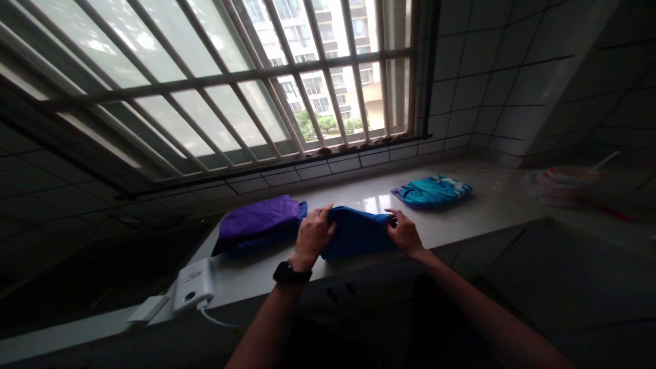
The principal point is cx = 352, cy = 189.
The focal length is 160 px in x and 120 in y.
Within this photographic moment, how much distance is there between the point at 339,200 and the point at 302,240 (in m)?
0.434

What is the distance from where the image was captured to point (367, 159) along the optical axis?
30.55 inches

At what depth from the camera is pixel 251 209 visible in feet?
1.733

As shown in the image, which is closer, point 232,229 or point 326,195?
point 232,229

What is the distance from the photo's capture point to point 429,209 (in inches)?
21.51

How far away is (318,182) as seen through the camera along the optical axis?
2.517ft

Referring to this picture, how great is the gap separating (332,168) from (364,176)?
0.158m

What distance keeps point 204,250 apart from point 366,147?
2.562ft

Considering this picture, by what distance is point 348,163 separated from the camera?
2.517 ft

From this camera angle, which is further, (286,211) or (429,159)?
(429,159)

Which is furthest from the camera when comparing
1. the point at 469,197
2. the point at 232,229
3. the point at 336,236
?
the point at 469,197

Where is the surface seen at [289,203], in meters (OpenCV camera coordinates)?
(-0.212, 0.063, 0.544)

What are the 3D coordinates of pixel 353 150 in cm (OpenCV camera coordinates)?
(0.4, -23.3, 72.7)

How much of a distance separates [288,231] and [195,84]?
2.085 feet

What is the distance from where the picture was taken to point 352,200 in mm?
753

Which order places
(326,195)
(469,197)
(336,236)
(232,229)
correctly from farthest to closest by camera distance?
(326,195)
(469,197)
(232,229)
(336,236)

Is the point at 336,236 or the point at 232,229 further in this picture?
the point at 232,229

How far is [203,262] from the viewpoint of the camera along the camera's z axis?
457mm

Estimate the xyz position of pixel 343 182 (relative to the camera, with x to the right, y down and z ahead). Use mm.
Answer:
(-44, -46, 763)

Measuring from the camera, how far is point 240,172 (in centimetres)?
69.3

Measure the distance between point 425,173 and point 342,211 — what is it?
54.2 cm

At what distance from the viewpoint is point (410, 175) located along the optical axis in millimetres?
744

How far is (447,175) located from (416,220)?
37.6cm
